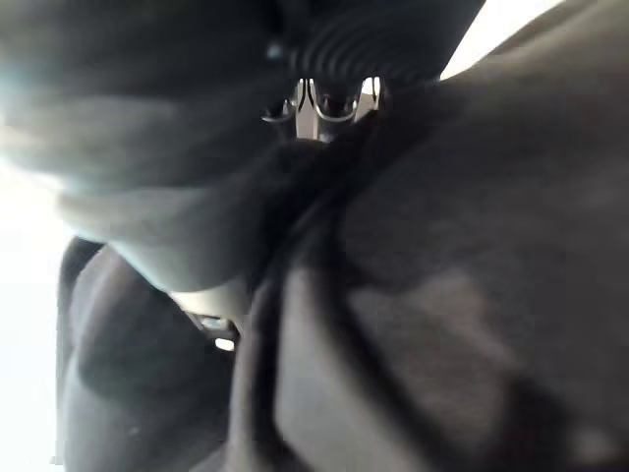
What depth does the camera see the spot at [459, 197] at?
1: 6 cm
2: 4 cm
1
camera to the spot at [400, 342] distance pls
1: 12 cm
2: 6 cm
2
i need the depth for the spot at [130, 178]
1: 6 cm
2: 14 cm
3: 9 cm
1
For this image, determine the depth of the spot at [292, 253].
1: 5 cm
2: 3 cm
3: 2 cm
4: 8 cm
4
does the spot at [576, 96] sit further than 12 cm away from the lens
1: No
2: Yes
1
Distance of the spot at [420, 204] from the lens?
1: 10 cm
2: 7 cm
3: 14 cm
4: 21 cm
2
